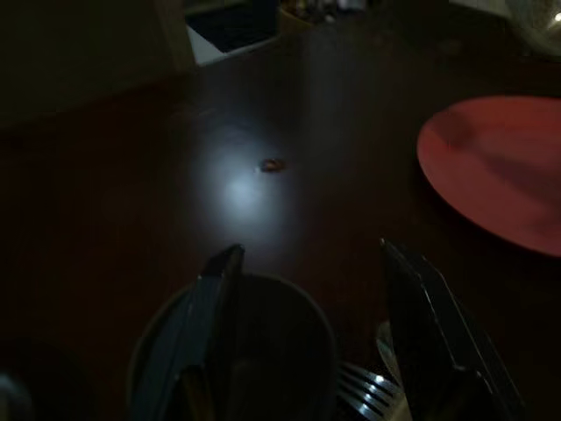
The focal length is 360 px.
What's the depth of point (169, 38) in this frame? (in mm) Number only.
893

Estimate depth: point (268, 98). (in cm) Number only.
45.2

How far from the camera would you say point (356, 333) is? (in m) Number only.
0.230

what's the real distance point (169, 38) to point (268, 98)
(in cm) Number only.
59.3

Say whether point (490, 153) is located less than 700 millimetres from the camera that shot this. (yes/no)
yes

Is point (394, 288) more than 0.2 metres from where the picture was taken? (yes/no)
no

